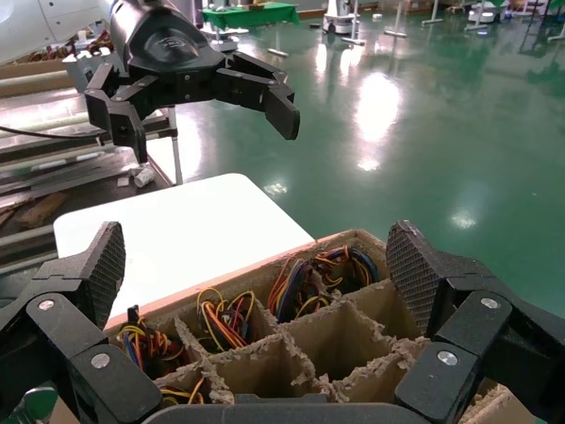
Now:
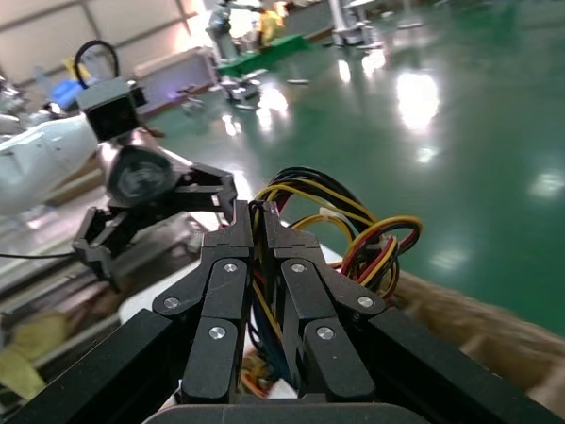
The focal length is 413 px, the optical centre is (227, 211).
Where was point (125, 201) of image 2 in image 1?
[153, 65]
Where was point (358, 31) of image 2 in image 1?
[348, 22]
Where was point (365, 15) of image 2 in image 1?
[358, 9]
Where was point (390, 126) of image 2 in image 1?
[350, 120]
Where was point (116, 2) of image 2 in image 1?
out of view
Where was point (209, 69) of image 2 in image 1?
[193, 11]
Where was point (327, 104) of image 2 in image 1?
[299, 83]
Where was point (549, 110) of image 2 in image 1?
[491, 149]
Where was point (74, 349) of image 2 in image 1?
out of view
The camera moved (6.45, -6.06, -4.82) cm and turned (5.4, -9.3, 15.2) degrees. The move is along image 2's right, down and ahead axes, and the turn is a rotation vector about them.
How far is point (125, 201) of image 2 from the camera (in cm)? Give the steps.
Match in image 1: (153, 65)
Lens distortion: small
Without the rotation = (153, 65) rotated by (-5.4, 9.3, -15.2) degrees = (192, 124)
Disparity in y = 124 - 201 = -77 px
Pixels from centre = 124 - 211 = -87 px
Depth = (focal length * move down - pixels from centre * move ahead) / disparity = (413 * (-6.06) - (-87) * (-4.82)) / (-77) = (-2502.78 - 419.34) / (-77) = -2922.12 / (-77) = 37.9 cm
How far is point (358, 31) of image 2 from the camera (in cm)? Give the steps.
Match in image 1: (348, 22)
Lens distortion: small
Without the rotation = (348, 22) rotated by (-5.4, 9.3, -15.2) degrees = (367, 25)
Disparity in x = 367 - 358 = 9 px, too small to triangulate
Depth by eye: about 623.0 cm
